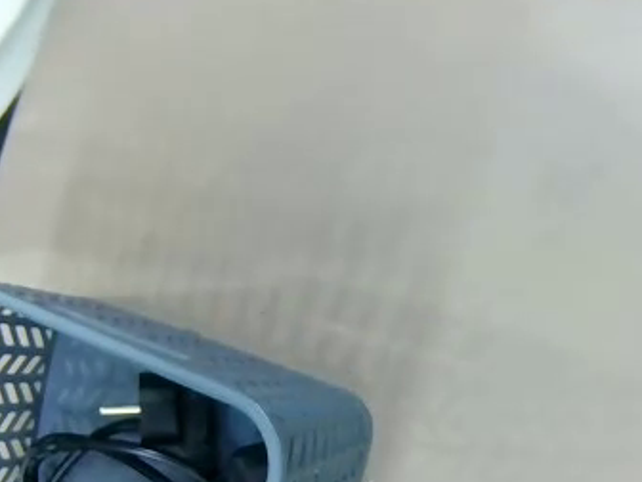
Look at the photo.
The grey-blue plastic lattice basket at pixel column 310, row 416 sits 0.240 meters from the camera.
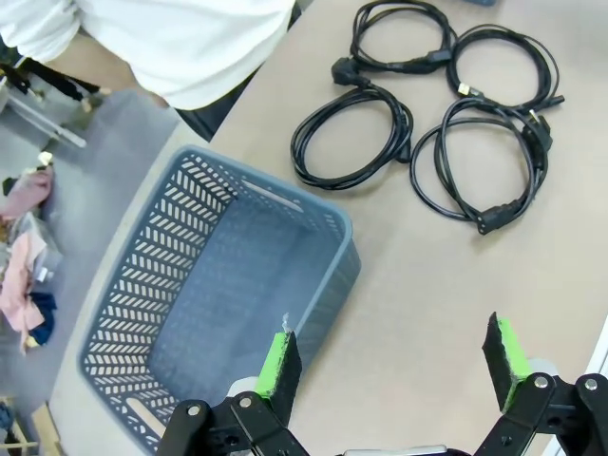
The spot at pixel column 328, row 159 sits 0.440 meters from the camera.
